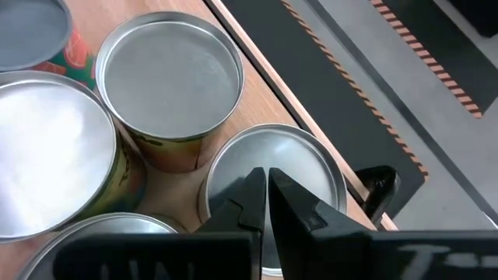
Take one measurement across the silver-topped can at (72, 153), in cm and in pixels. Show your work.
Actual span ≈ 5.6 cm
Endpoints: (72, 80), (72, 220)
Apparent span = 220 - 80 = 140 px
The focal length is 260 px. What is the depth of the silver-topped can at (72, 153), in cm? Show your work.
Depth = focal length · actual span / apparent span = 260 · 5.6 / 140 = 10.4 cm
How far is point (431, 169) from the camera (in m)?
1.338
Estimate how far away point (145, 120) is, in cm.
10.7
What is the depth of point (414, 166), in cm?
132.0
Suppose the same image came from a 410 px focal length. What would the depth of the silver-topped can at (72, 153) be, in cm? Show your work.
Depth = focal length · actual span / apparent span = 410 · 5.6 / 140 = 16.4 cm
